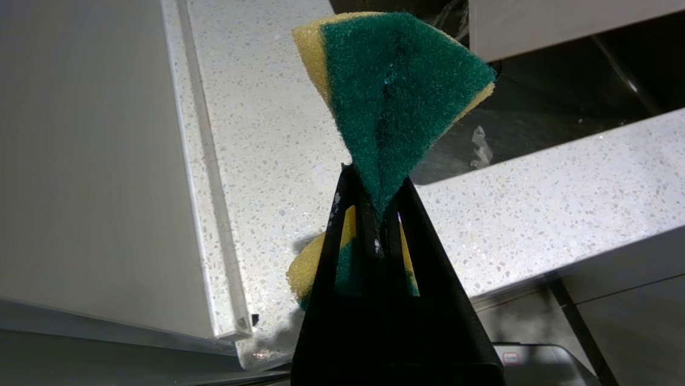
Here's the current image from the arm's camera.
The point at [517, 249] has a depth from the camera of thirty-one centimetres.
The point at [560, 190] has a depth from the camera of thirty-three centimetres.
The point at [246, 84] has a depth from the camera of thirty-eight centimetres.
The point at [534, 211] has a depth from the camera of thirty-two centimetres.
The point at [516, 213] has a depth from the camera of thirty-two centimetres.
